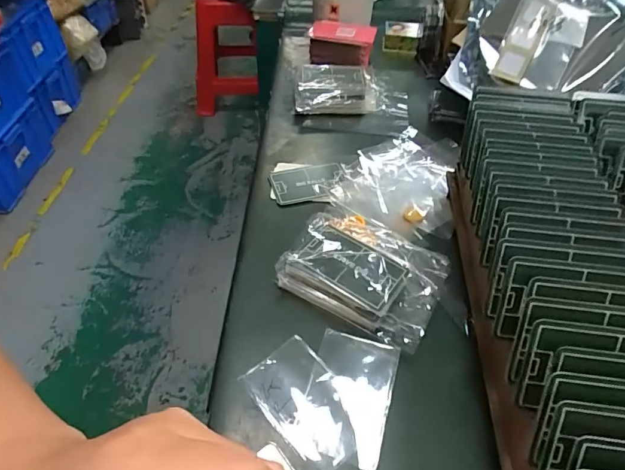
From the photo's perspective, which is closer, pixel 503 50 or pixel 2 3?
pixel 503 50

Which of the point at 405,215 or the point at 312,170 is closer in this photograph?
the point at 405,215

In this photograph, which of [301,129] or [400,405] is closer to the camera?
[400,405]

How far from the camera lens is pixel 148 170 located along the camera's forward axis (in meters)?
1.64

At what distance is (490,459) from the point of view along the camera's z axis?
276 millimetres

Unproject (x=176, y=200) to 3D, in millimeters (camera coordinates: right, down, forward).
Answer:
(-508, -127, 1537)

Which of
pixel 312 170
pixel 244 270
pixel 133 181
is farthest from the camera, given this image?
pixel 133 181

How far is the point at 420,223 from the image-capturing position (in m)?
0.42

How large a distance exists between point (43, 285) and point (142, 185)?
521 millimetres

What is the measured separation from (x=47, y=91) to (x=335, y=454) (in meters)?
1.98

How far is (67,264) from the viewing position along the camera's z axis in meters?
1.30

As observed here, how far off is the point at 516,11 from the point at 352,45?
207mm

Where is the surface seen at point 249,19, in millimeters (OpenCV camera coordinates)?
(-252, -850, 1641)

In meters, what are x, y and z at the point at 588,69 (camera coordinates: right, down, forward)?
(0.325, -0.196, 0.519)

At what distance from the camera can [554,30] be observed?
1.721 feet

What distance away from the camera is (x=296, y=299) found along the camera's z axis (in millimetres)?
353

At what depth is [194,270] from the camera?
131.0 cm

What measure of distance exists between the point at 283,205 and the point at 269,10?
48.4cm

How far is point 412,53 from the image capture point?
681 mm

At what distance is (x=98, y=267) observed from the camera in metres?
1.30

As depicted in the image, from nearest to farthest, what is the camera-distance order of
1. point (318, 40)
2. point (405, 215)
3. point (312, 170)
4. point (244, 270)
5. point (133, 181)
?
point (244, 270) < point (405, 215) < point (312, 170) < point (318, 40) < point (133, 181)

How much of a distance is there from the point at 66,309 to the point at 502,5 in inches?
50.34

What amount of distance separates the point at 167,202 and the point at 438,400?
140.0 cm
